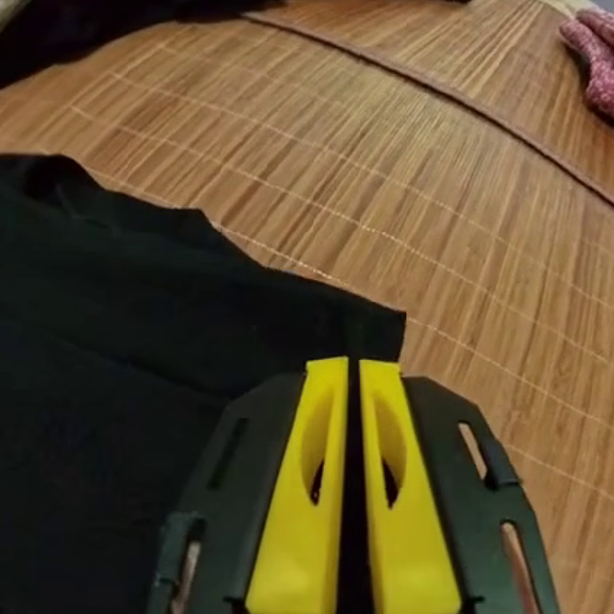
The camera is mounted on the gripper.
Can you tell how far the spot at (607, 308) is from the camera? (in centimetres) Round it. Say it as you would aloud.
Thirty-two centimetres

I'd like the distance from the camera to the spot at (13, 314). (in centimetres) Round it. Say it as you would aloud.
Twenty-five centimetres

How far from the camera would you say the spot at (401, 42) is? (in centimetres) Round it. Say it as you would aloud.
Forty-seven centimetres

